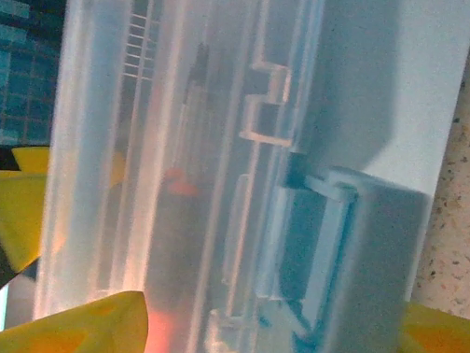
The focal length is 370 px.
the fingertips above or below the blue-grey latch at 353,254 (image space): Below.
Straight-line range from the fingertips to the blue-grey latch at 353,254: 49 mm.
